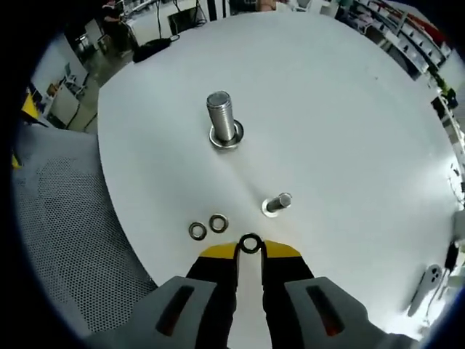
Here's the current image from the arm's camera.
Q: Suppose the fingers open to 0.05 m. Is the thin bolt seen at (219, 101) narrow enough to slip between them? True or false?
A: True.
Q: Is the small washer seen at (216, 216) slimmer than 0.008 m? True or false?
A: False.
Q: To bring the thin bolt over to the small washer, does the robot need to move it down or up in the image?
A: Down.
